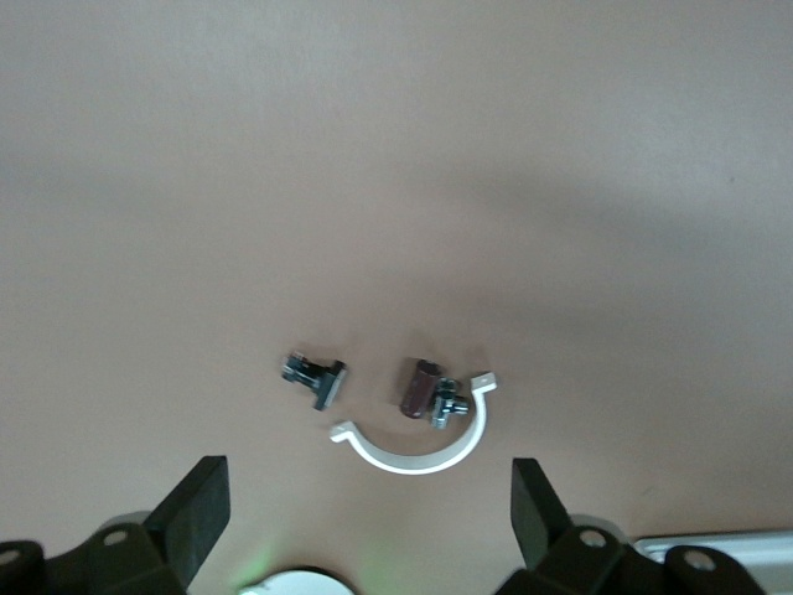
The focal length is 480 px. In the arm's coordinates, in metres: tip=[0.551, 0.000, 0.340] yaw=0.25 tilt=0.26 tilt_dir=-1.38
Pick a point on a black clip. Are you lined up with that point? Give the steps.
Black clip: pixel (314, 376)
Going straight down, the gripper lands at: (395, 248)
Offset right in the picture ~ -0.093 m
Offset up in the picture ~ -0.141 m
Picture right, in the arm's axes = (cos(yaw), sin(yaw)) = (cos(0.25), sin(0.25)) = (0.969, 0.247)
Picture up, in the arm's axes = (-sin(yaw), cos(yaw)) = (-0.247, 0.969)
Move = offset right * picture right + offset up * picture up = -0.093 * (0.969, 0.247) + (-0.141) * (-0.247, 0.969) = (-0.055, -0.160) m
Target = tip + move = (0.551, 0.000) + (-0.055, -0.160) = (0.496, -0.160) m
Distance to move = sqrt((-0.055)**2 + (-0.160)**2) = 0.169 m
Lined up (within 0.02 m)? 0.169 >= 0.02, so no
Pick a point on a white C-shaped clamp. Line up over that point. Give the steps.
White C-shaped clamp: pixel (415, 465)
Going straight down, the gripper lands at: (395, 248)
Offset right in the picture ~ 0.020 m
Offset up in the picture ~ -0.266 m
Picture right, in the arm's axes = (cos(yaw), sin(yaw)) = (cos(0.25), sin(0.25)) = (0.969, 0.247)
Picture up, in the arm's axes = (-sin(yaw), cos(yaw)) = (-0.247, 0.969)
Move = offset right * picture right + offset up * picture up = 0.020 * (0.969, 0.247) + (-0.266) * (-0.247, 0.969) = (0.085, -0.253) m
Target = tip + move = (0.551, 0.000) + (0.085, -0.253) = (0.636, -0.253) m
Distance to move = sqrt(0.085**2 + (-0.253)**2) = 0.267 m
Lined up to begin with (within 0.02 m)? 0.267 >= 0.02, so no
